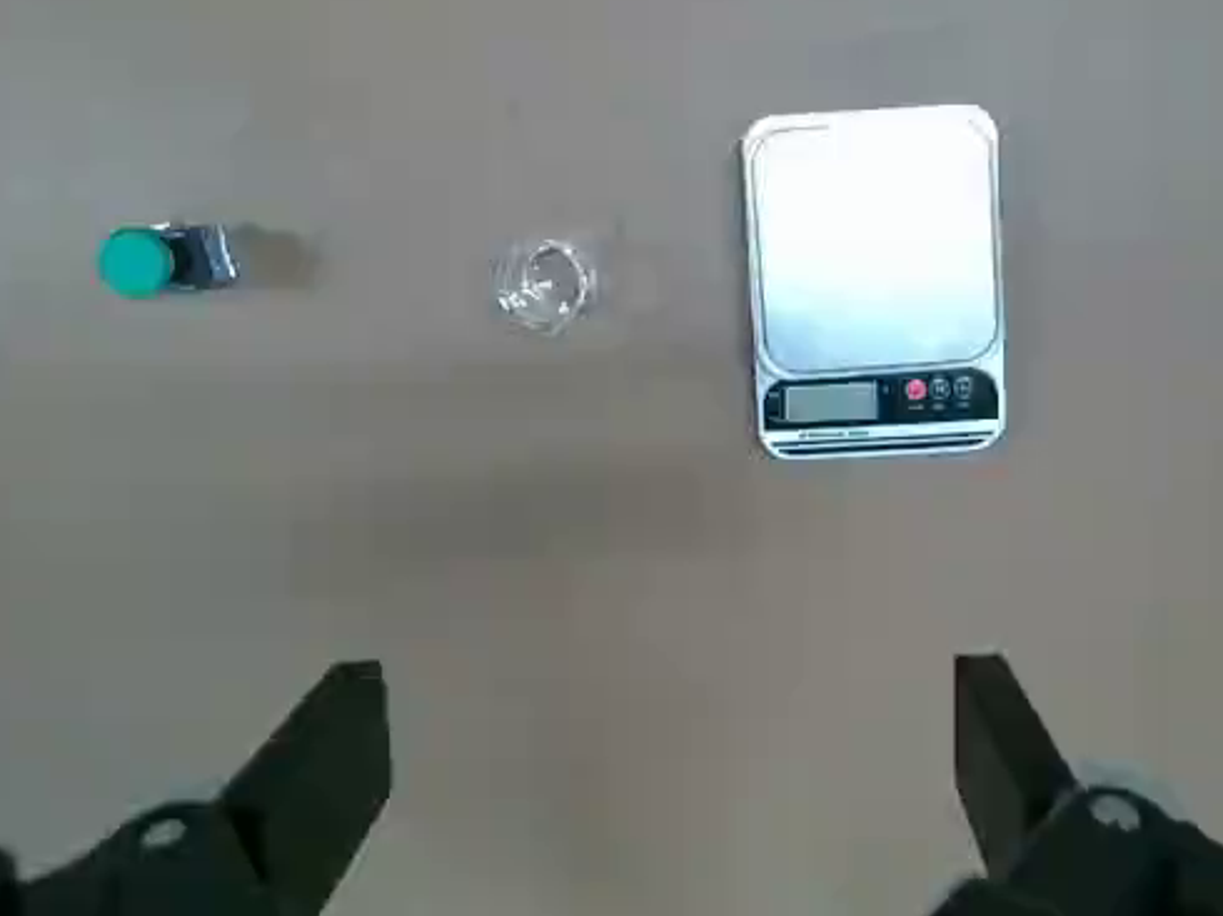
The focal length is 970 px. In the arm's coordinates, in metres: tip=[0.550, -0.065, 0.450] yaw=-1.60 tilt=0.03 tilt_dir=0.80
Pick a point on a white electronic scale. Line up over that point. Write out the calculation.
White electronic scale: at (877, 283)
Going straight down, the gripper lands at: (738, 345)
Error right in the image ~ 0.081 m
Error up in the image ~ 0.039 m
Image right, in the arm's axes = (cos(yaw), sin(yaw)) = (cos(-1.60), sin(-1.60)) = (-0.029, -1.000)
Image up, in the arm's axes = (-sin(yaw), cos(yaw)) = (1.000, -0.029)
Move = error right * image right + error up * image up = 0.081 * (-0.029, -1.000) + 0.039 * (1.000, -0.029) = (0.037, -0.082) m
Goal = tip + move = (0.550, -0.065) + (0.037, -0.082) = (0.587, -0.147) m
Length of the move = sqrt(0.037**2 + (-0.082)**2) = 0.090 m
Lined up before moving (within 0.02 m)? 0.090 >= 0.02, so no
